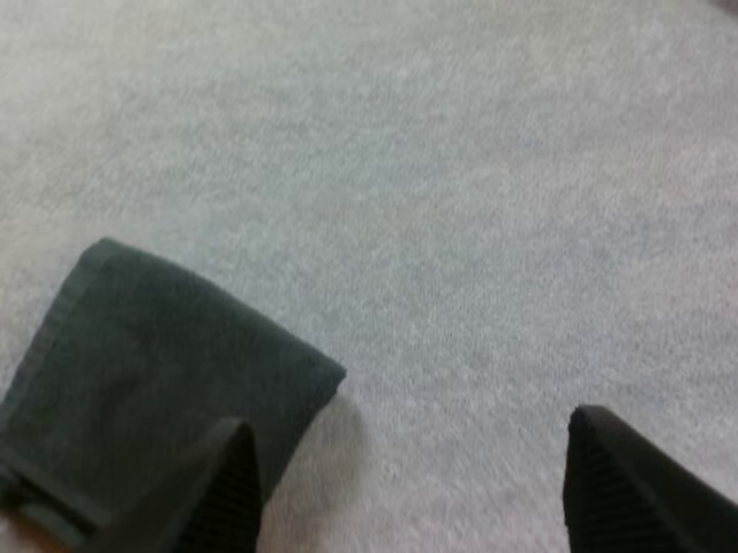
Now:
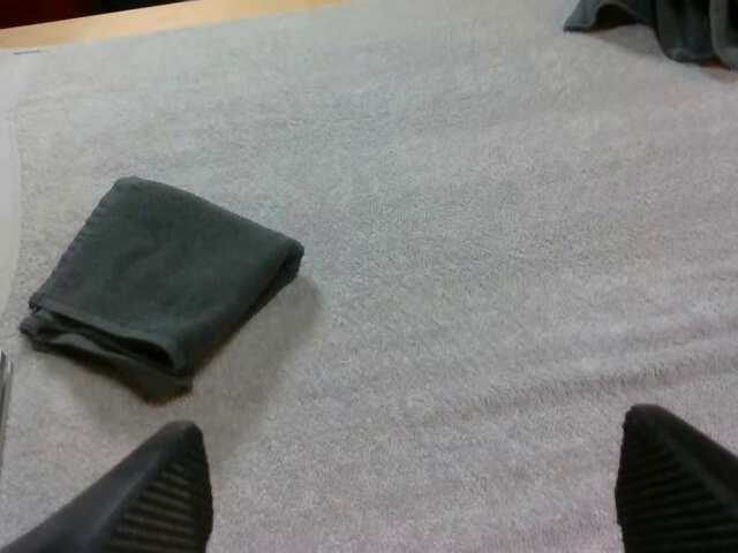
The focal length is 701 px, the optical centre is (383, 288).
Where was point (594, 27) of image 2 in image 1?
out of view
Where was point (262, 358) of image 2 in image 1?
[296, 533]
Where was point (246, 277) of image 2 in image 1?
[277, 436]
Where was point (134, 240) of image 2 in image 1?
[118, 359]
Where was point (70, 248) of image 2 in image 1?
[28, 358]
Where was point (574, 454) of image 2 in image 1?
out of view
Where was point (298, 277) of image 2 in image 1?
[335, 396]
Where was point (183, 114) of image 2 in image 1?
[162, 98]
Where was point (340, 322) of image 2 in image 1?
[392, 472]
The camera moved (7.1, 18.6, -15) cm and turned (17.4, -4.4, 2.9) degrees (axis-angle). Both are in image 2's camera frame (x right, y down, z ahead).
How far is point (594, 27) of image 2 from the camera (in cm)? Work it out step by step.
Match in image 1: out of view, so can't triangulate
Estimated depth ≈ 71.0 cm
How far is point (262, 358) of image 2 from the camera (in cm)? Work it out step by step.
Match in image 1: (296, 533)
Lens distortion: small
Corrected for the turn = (296, 533) rotated by (-17.4, 4.4, -2.9) degrees = (361, 811)
Shift in y = 811 − 358 = 453 px
Pixels from centre = 811 − 288 = 523 px
Depth = (focal length × move down − pixels from centre × move ahead) ÷ shift = (701 × 18.6 − 523 × (-15)) ÷ 453 = (13038.6 − (-7845)) ÷ 453 = 20883.6 ÷ 453 = 46.1 cm
